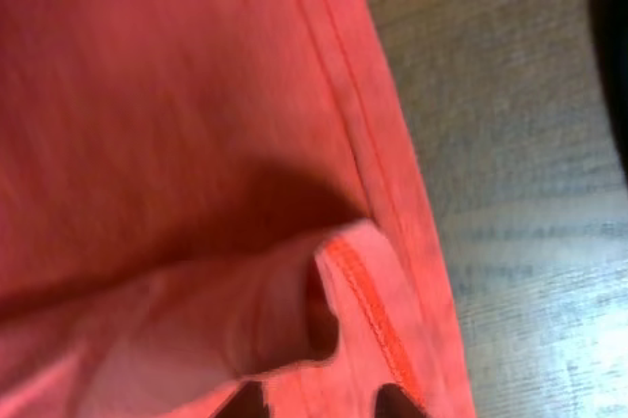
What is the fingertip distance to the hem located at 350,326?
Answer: 1.2 inches
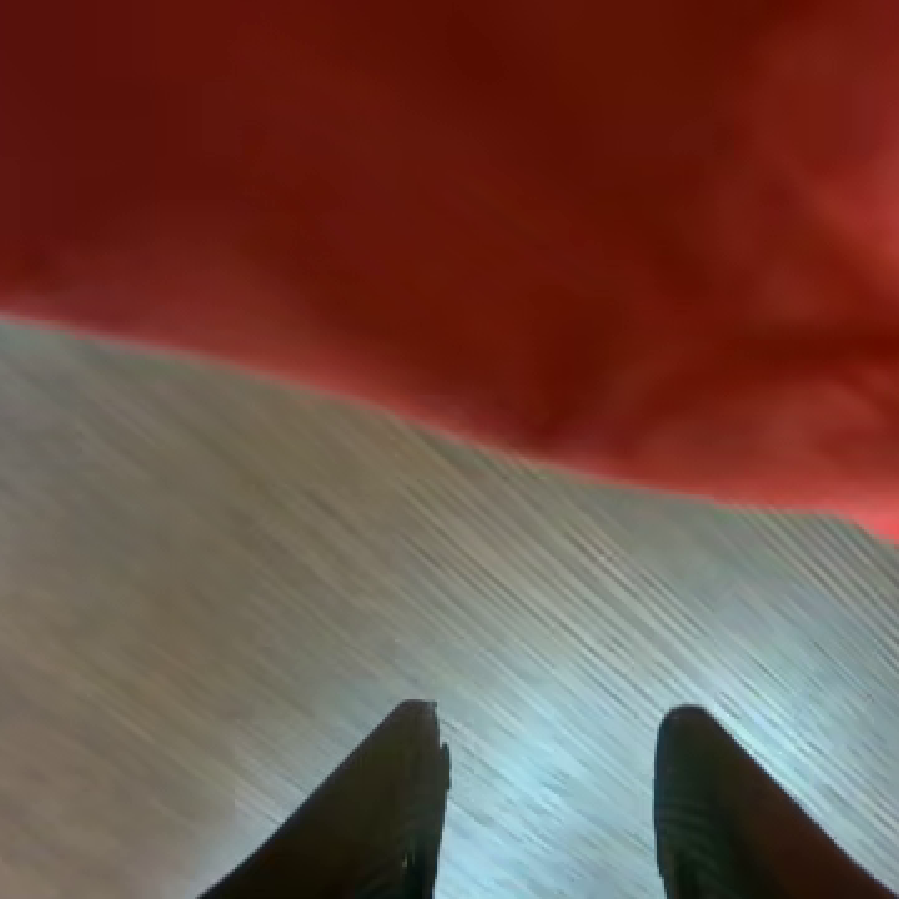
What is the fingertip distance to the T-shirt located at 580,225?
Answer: 3.1 inches
